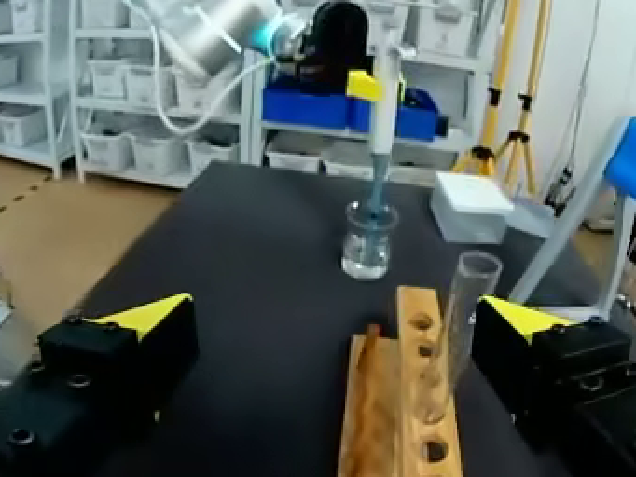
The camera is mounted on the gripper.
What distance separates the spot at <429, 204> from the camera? 69.4 cm
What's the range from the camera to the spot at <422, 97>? 208.4 cm
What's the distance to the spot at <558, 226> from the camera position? 36.1 cm
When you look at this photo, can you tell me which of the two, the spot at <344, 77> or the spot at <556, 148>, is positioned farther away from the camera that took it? The spot at <556, 148>
